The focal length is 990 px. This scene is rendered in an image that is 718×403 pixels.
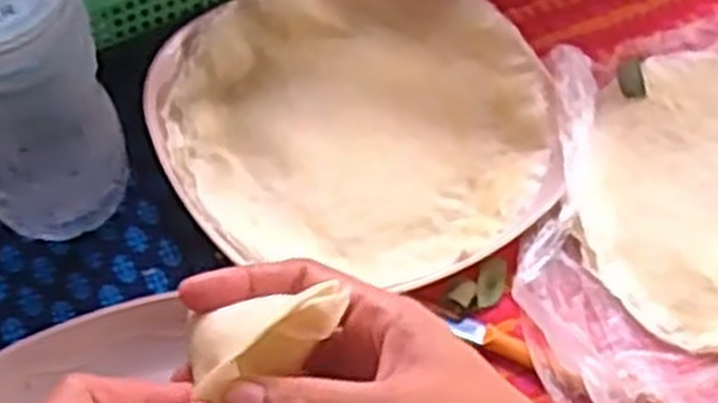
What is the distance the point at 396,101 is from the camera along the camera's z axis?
1.871 feet

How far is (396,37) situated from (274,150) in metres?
0.114

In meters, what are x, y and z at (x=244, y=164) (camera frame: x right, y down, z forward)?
(-0.062, -0.020, 0.534)

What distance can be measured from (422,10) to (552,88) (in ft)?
0.326

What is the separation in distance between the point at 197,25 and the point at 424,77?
0.135m

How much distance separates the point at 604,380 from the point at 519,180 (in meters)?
0.134

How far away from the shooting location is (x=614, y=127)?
56.2 centimetres

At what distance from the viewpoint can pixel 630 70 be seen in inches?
22.49

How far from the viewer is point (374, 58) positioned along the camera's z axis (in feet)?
1.923

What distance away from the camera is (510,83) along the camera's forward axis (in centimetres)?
56.8

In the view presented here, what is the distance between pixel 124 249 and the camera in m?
0.521

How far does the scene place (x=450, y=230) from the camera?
520mm

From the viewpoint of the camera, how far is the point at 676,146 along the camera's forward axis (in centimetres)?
55.4

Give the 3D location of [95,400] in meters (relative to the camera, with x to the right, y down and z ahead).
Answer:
(-0.080, 0.061, 0.301)

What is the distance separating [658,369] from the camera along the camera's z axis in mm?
477

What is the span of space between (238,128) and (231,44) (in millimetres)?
57

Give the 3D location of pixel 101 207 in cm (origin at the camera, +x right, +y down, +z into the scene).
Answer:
(-13.9, 0.3, 53.3)

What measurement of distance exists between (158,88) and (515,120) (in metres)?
0.199
